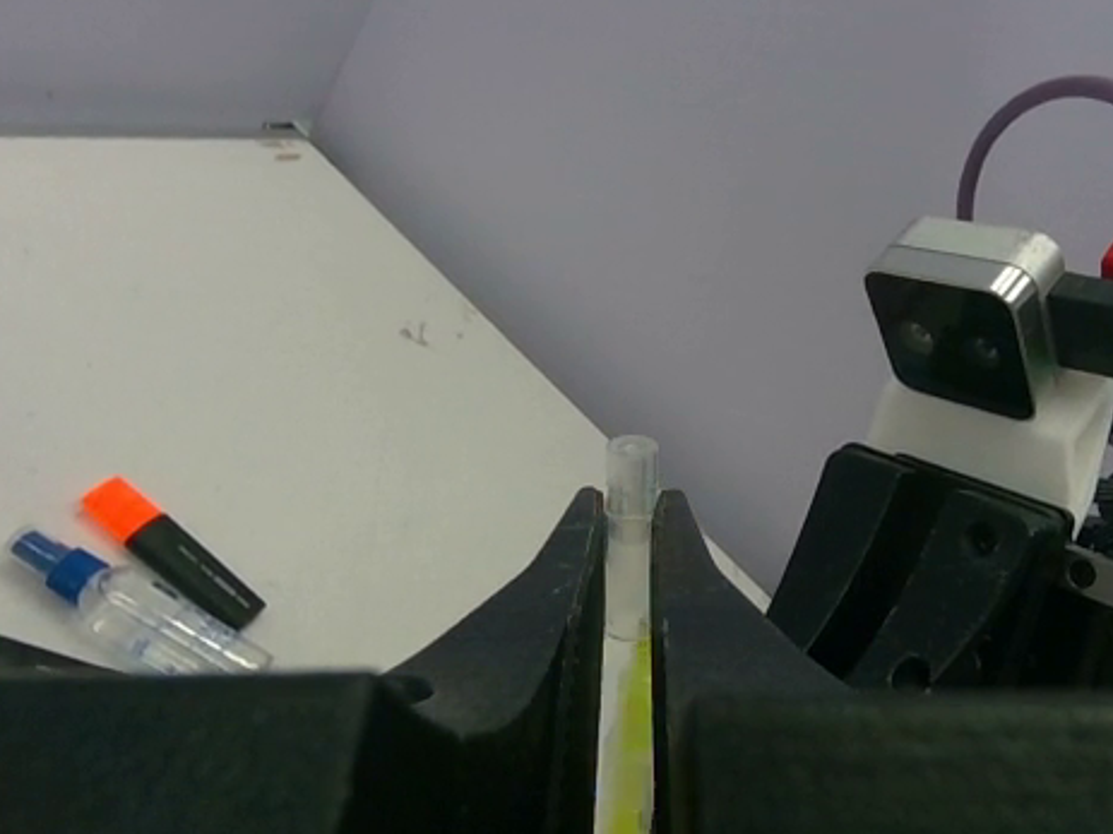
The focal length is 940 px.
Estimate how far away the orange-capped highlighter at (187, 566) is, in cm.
49.1
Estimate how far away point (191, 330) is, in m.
0.62
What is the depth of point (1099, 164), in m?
0.66
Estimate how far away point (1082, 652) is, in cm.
20.8
